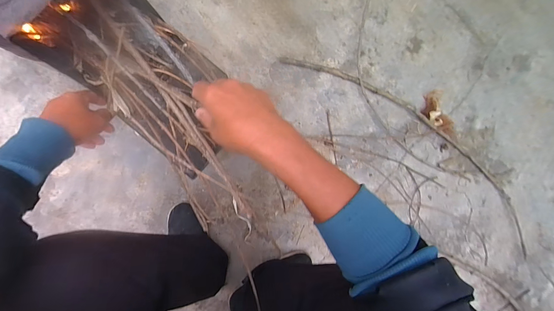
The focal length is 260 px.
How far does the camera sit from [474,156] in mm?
872

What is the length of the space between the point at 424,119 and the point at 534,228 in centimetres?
56.2

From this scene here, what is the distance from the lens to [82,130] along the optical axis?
37.7cm

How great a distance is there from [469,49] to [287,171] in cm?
92.2

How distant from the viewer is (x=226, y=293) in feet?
2.616

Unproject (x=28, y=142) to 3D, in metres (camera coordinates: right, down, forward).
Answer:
(-0.295, -0.015, 0.307)

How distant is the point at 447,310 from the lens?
0.746 feet

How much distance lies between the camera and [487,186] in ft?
2.936

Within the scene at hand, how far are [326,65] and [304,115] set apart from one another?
171mm

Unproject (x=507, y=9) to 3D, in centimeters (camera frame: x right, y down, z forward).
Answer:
(74.8, -47.2, 84.0)

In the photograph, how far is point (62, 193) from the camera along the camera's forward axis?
73.1 cm

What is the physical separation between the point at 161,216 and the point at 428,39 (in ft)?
3.246

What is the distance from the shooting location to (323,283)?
0.452 meters

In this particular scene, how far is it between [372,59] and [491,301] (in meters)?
0.940

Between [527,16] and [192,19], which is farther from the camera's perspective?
[527,16]

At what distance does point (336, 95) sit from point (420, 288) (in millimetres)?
670

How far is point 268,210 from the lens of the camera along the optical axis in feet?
2.644

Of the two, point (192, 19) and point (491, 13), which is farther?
point (491, 13)

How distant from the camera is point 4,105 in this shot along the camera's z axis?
0.697m

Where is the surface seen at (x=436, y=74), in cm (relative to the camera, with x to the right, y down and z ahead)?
(52.8, -26.7, 85.8)

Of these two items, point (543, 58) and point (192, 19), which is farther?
point (543, 58)
